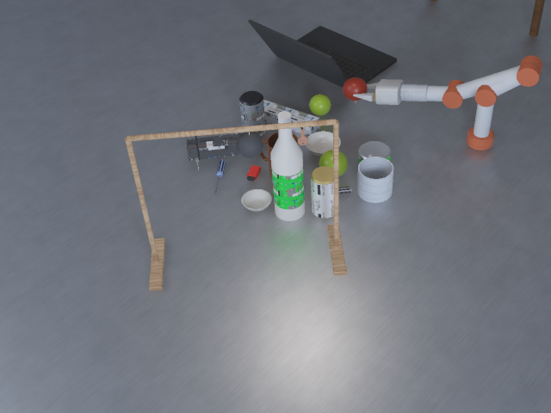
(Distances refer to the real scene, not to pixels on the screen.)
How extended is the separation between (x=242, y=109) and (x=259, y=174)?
0.193 m

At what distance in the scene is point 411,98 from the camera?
2.110m

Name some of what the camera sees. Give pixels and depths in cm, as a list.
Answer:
- can (252, 109): 212.6 cm

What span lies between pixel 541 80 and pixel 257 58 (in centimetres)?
87.3

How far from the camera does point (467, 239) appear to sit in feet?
6.143

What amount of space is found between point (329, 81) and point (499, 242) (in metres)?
0.790

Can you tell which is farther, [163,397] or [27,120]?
[27,120]

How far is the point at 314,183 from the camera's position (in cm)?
188.0

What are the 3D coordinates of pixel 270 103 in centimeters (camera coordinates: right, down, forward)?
(-1.4, -29.7, 225.2)

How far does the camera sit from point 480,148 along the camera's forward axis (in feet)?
6.886

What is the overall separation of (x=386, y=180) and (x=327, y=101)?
0.393m

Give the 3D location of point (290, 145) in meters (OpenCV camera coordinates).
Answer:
(0.035, -0.141, 1.811)

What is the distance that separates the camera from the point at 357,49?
248.1cm

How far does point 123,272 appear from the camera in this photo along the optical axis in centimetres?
185.8

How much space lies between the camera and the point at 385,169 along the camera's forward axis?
6.571ft

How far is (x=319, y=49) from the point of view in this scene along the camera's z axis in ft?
8.175

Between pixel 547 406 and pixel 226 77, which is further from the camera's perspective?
pixel 226 77

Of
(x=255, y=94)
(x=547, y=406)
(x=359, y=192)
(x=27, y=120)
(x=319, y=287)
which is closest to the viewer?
(x=547, y=406)
